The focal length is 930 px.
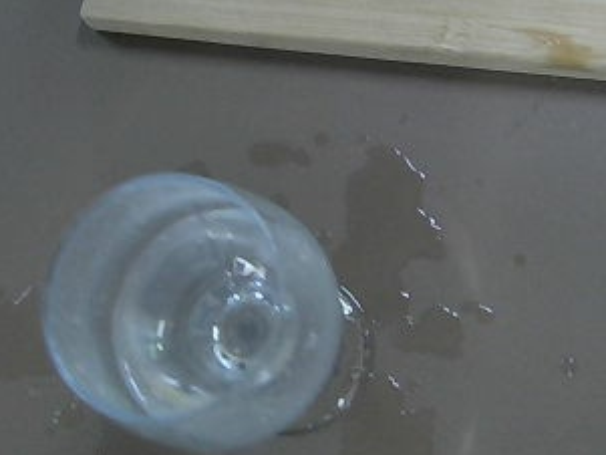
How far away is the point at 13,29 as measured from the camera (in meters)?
0.48

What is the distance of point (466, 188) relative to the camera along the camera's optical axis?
430 millimetres

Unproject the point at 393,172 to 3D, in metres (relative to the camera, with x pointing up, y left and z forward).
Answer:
(0.026, -0.043, 0.437)

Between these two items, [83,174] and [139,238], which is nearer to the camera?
[139,238]

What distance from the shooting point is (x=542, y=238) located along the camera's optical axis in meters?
0.42

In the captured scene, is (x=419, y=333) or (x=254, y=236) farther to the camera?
(x=419, y=333)

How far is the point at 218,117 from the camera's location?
0.46 meters

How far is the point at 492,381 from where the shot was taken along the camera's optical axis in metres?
0.41

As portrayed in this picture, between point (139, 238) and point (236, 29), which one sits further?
point (236, 29)

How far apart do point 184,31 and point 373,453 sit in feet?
0.71

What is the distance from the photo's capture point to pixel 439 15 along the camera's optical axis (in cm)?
43.2

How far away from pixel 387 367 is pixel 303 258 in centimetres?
17.3

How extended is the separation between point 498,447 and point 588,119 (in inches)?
6.04

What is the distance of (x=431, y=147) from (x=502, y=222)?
48 mm

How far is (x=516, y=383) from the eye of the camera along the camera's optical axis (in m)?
0.41

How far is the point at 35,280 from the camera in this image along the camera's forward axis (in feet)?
1.49

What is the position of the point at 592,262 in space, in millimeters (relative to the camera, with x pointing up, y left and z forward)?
(-16, -130, 414)

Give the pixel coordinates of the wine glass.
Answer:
(206, 309)
